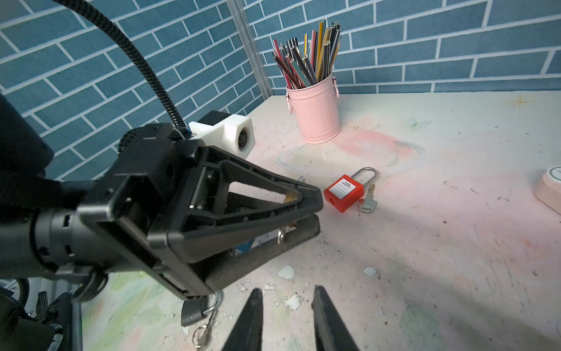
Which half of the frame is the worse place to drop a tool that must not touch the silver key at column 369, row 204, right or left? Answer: Right.
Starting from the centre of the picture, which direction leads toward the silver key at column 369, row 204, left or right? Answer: Right.
